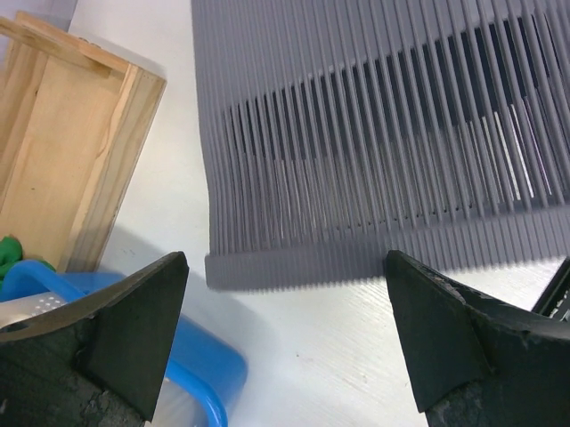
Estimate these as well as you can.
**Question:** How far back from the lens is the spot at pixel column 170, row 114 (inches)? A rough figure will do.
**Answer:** 18

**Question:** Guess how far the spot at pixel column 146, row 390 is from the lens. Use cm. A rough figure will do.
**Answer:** 11

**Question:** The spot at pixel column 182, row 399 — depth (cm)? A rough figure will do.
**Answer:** 33

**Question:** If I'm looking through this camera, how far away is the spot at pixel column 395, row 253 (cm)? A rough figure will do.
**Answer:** 14

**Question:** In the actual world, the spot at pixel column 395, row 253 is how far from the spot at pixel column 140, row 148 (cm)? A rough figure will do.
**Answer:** 43

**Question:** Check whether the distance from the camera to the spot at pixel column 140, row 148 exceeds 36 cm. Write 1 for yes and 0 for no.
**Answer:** 1

